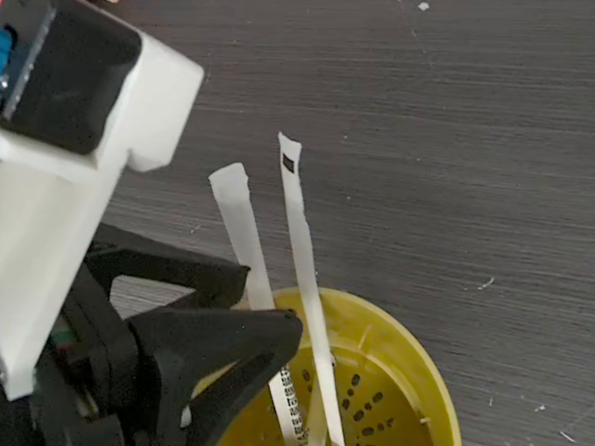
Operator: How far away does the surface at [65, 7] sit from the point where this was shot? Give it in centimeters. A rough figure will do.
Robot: 12
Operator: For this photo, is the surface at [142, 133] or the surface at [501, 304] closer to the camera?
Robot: surface at [142, 133]
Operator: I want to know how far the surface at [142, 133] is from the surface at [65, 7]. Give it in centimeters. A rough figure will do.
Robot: 3
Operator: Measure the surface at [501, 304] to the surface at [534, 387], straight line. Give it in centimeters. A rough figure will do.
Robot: 5
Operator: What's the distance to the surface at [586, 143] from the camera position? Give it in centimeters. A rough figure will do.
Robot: 45
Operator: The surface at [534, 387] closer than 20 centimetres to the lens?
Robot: nope
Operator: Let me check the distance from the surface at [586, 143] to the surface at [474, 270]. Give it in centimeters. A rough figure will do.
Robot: 11
